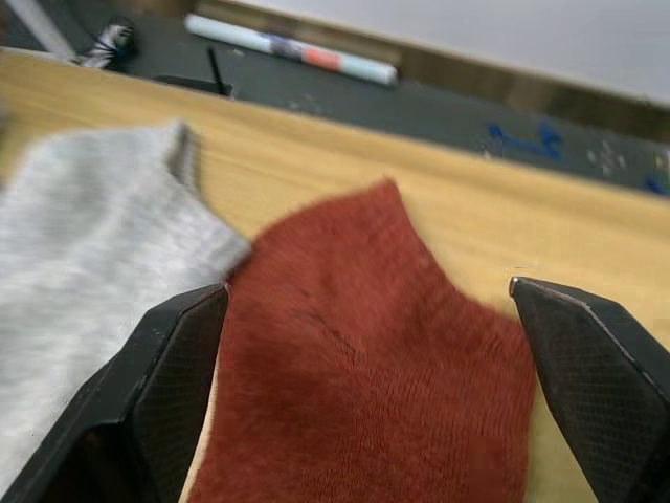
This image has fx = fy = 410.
Which is further off, the red sock seen at <366, 377> or point <424, 223>? Format: JSON
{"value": "point <424, 223>"}

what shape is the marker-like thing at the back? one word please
cylindrical

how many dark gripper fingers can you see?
two

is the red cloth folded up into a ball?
no, it's lying flat

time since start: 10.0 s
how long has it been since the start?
10.0 s

Can you estimate how far the red sock seen at <366, 377> is from point <110, 166>? Use centimetres. Format: JSON
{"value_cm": 12.6}

I'd like the distance from the camera to point <172, 232>. Use centimetres. Format: JSON
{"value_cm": 13.8}

How much farther away does point <20, 418> sit than point <192, 444>? Use centimetres. Format: JSON
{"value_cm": 3.4}

